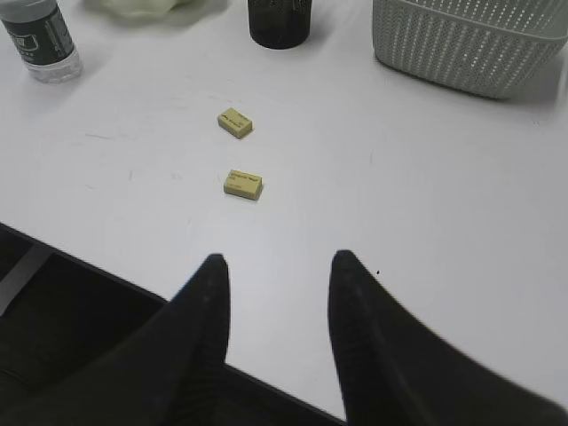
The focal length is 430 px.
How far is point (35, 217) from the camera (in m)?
0.38
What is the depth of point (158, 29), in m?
0.53
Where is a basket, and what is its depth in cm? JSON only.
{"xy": [482, 48], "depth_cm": 42.1}
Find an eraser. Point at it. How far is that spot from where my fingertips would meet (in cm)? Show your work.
Where the fingertips would meet: pixel (281, 288), depth ≈ 12.1 cm
Eraser: pixel (232, 120), depth ≈ 43.0 cm
Forward = object depth - fingertip depth = 43.0 - 12.1 = 30.9 cm
Right of the fingertips ≈ -5.2 cm
Down from the fingertips ≈ -10.1 cm
Total distance = sqrt(forward^2 + right^2 + down^2) = sqrt(30.9^2 + (-5.2)^2 + (-10.1)^2) = 32.9 cm
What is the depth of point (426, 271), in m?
0.35
